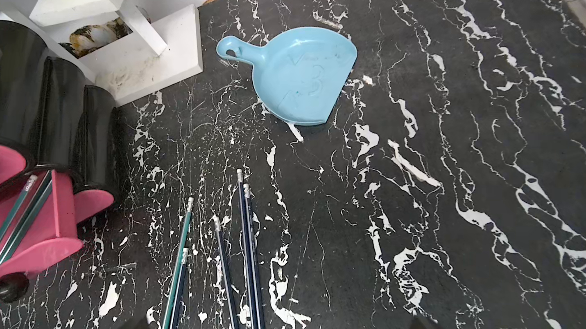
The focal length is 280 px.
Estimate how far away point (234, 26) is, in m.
0.486
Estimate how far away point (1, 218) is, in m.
0.343
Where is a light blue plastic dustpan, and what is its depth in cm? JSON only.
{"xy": [304, 63], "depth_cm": 40.5}
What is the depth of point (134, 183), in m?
0.433
